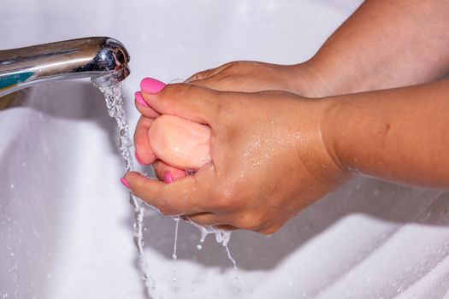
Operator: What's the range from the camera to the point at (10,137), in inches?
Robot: It's 40.3 in away.
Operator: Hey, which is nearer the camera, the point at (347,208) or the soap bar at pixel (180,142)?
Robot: The soap bar at pixel (180,142) is closer.
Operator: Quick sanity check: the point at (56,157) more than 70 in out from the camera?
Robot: No.
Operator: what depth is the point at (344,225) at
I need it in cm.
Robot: That's 113.1 cm.
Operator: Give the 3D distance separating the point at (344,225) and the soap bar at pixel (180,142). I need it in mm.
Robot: It comes to 256 mm.
